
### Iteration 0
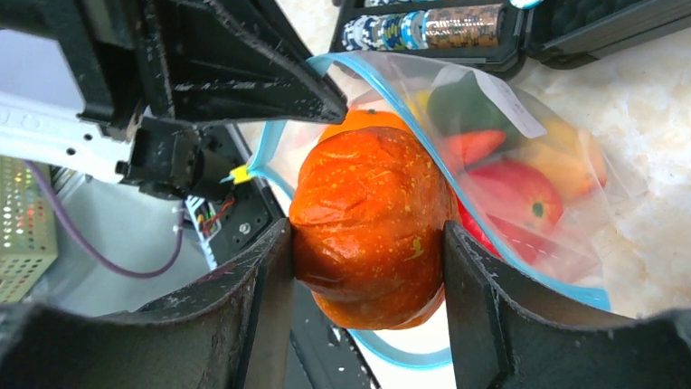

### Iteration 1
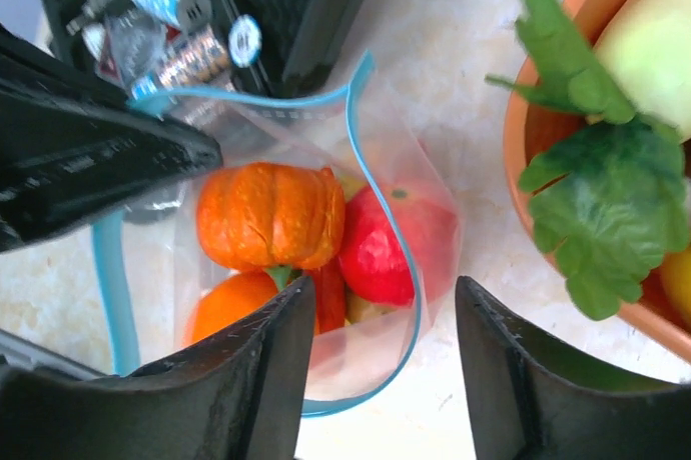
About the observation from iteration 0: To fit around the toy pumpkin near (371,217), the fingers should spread 5.2 cm.
